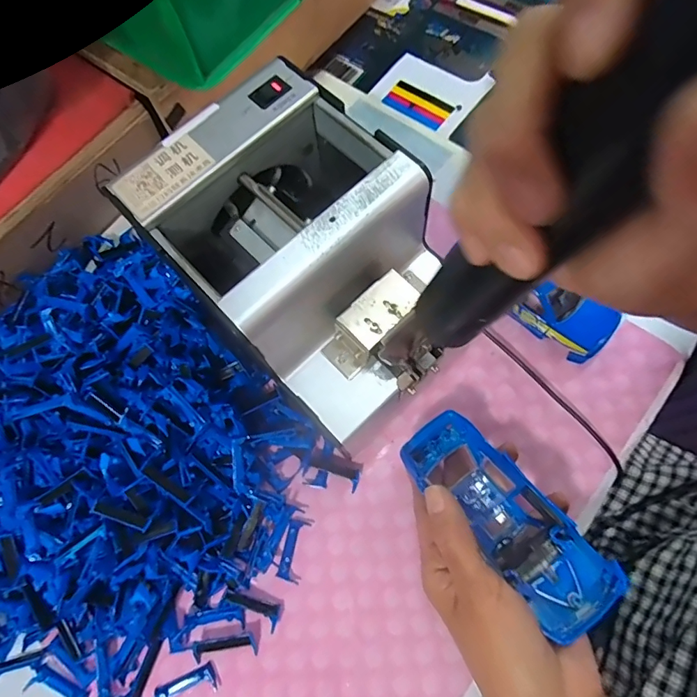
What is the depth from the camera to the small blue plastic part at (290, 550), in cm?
31.0
